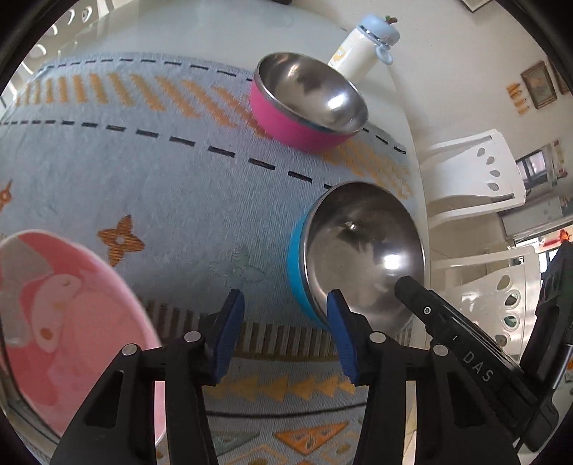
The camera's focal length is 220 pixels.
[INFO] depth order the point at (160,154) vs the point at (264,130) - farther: The point at (264,130).
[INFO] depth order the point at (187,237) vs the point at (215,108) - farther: The point at (215,108).
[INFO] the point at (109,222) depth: 138mm.
